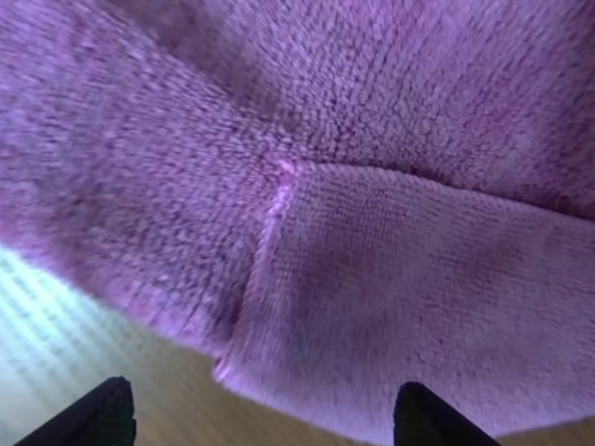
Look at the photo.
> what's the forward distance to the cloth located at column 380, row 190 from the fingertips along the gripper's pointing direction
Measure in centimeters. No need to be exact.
About 6 centimeters.
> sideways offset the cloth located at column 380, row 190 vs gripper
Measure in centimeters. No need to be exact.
Just about 4 centimeters right.
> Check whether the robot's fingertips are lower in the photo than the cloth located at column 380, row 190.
Yes.
